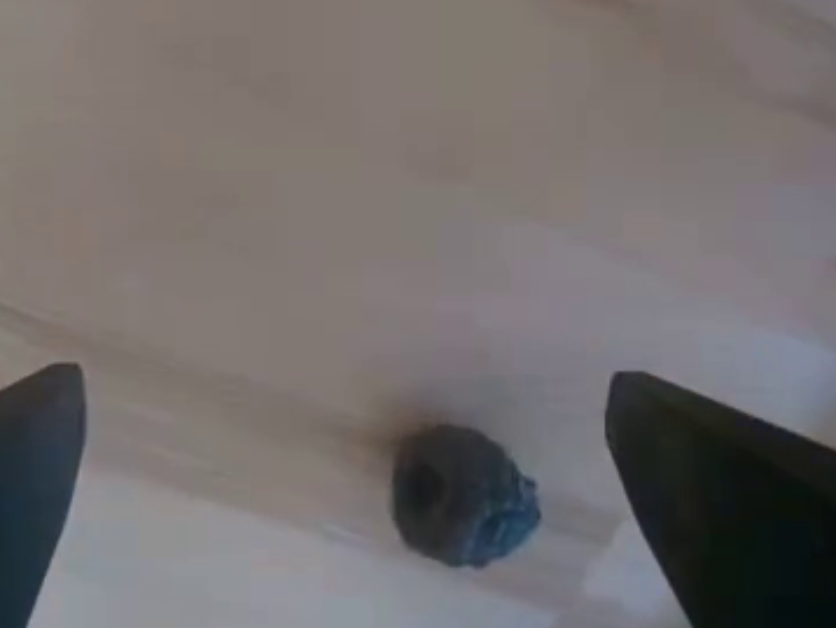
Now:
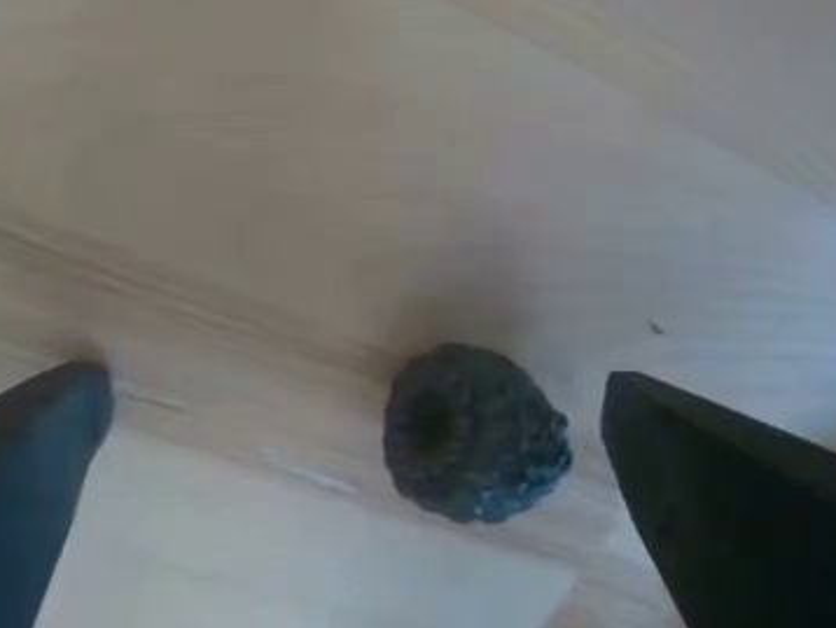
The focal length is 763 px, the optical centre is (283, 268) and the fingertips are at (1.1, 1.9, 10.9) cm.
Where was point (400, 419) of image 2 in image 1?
[403, 483]
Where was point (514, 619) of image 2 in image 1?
out of view
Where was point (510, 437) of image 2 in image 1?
[487, 498]
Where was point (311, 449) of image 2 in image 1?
[330, 506]
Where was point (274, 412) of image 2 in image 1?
[303, 477]
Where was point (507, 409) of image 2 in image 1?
[485, 475]
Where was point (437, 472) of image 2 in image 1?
[431, 525]
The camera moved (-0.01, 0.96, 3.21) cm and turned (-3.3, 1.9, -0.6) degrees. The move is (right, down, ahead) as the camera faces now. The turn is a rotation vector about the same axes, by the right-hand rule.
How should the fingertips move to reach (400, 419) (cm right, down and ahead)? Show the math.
In image 1: (403, 483)
Lens distortion: small
Corrected for the turn = (403, 483) rotated by (3.3, -1.9, 0.6) degrees = (374, 436)
Shift in x = 374 - 400 = -26 px
Pixels from centre = 374 - 283 = 91 px
Depth = (focal length · move right - pixels from centre · move ahead) / shift = (763 · (-0.01) - 91 · 3.21) / (-26) = (-7.63 - 292.11) / (-26) = -299.74 / (-26) = 11.5 cm
Right of the camera = (x - centre x) · depth / focal length = (400 - 283) · 11.5 / 763 = 1.8 cm
Down from the camera = (y - centre y) · depth / focal length = (419 - 268) · 11.5 / 763 = 2.3 cm
From the fingertips = (right, down, depth) - fingertips = (1.8, 2.3, 11.5) - (1.1, 1.9, 10.9) = (0.7, 0.4, 0.6) cm
If I closed now, would that point be between the fingertips? yes
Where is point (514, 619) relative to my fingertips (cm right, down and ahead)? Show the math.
In image 1: out of view, so can't triangulate
Depth by eye ≈ 13.4 cm
Right of the camera = (x - centre x) · depth / focal length = (514 - 283) · 13.4 / 763 = 4.1 cm
Down from the camera = (y - centre y) · depth / focal length = (619 - 268) · 13.4 / 763 = 6.2 cm
From the fingertips = (right, down, depth) - fingertips = (4.1, 6.2, 13.4) - (1.1, 1.9, 10.9) = (3.0, 4.3, 2.5) cm
If I closed now, would that point be between the fingertips? no
